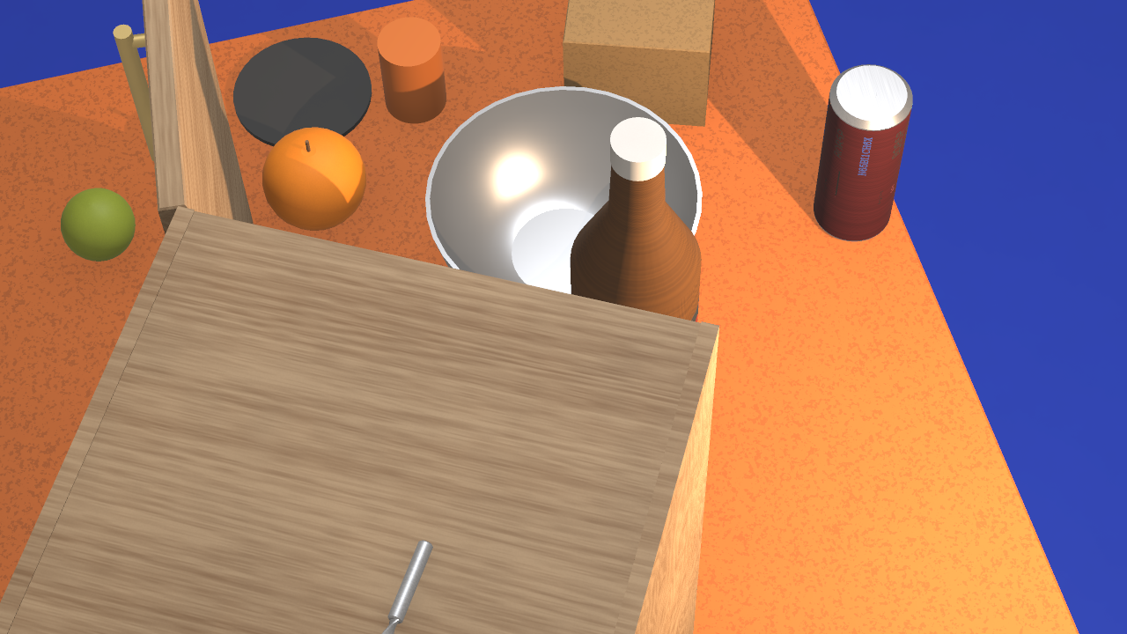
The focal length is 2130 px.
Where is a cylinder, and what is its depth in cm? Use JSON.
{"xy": [412, 70], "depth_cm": 146.8}
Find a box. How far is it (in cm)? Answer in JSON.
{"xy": [643, 53], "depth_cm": 145.1}
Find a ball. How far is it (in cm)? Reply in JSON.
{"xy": [98, 224], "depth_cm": 142.3}
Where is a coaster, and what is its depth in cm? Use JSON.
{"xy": [302, 89], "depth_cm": 153.3}
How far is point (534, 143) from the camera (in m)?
1.467
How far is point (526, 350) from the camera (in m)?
0.972
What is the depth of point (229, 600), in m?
0.909
